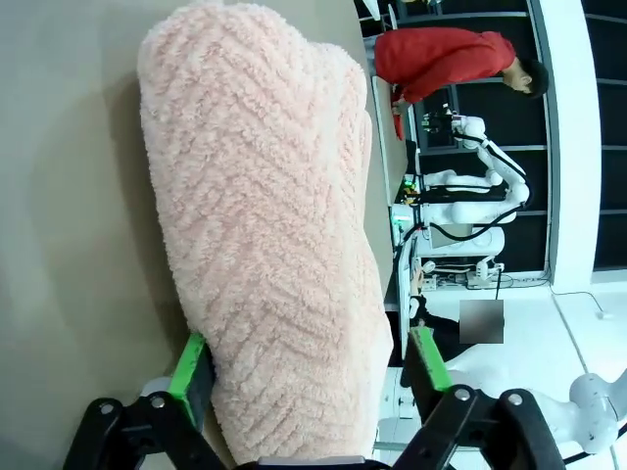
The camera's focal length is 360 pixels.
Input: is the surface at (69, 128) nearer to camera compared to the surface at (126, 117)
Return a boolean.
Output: True
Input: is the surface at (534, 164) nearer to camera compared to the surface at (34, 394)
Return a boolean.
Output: False
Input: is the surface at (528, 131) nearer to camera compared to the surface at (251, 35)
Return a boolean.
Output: False
